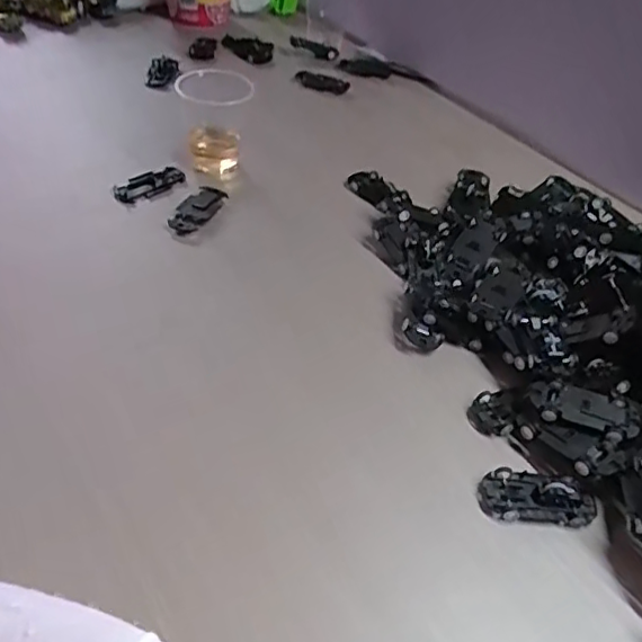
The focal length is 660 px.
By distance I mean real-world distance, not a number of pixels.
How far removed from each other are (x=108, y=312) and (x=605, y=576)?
1.199 feet

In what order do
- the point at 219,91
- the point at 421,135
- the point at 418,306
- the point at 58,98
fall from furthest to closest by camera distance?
1. the point at 58,98
2. the point at 421,135
3. the point at 219,91
4. the point at 418,306

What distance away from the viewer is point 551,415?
407 millimetres

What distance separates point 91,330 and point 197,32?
0.440 metres

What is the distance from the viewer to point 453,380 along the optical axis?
1.473 feet

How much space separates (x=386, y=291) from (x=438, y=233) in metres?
0.084

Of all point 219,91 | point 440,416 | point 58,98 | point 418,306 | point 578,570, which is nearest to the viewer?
point 578,570

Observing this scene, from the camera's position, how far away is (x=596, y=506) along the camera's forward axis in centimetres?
38.4

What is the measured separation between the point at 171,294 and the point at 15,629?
27.1 cm

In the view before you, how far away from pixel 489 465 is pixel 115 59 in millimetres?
639

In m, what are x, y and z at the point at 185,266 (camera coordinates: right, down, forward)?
(-0.103, -0.041, 0.502)

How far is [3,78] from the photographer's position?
744mm

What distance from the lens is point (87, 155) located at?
89.5cm

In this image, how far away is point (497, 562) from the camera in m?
0.364

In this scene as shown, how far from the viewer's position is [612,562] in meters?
0.364

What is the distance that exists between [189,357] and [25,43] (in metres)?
0.465

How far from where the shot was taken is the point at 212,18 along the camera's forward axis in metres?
0.771

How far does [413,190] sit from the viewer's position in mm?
639

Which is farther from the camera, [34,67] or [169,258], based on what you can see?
[34,67]

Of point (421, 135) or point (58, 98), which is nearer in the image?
point (421, 135)

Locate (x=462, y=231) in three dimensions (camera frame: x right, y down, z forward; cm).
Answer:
(11.5, -7.3, 53.8)

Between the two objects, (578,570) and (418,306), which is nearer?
(578,570)

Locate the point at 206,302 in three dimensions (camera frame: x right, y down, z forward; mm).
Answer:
(-82, -13, 478)
